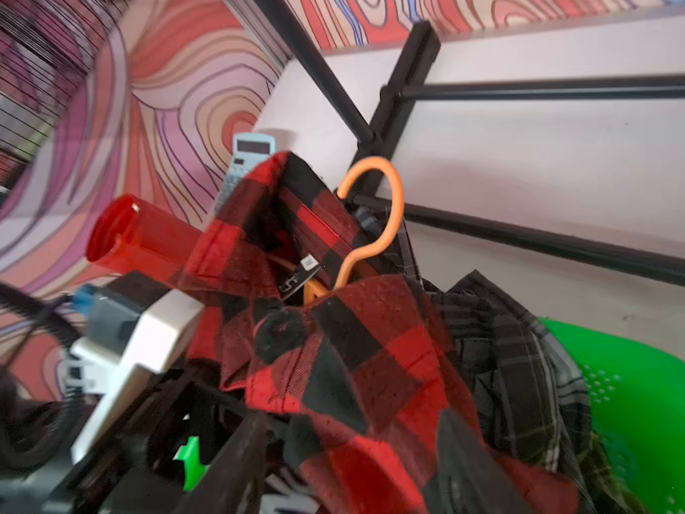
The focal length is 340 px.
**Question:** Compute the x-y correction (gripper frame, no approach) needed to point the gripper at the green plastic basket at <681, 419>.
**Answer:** Right: 16.9 centimeters and down: 7.4 centimeters.

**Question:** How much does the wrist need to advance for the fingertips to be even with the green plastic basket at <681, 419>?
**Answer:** 5.9 centimeters.

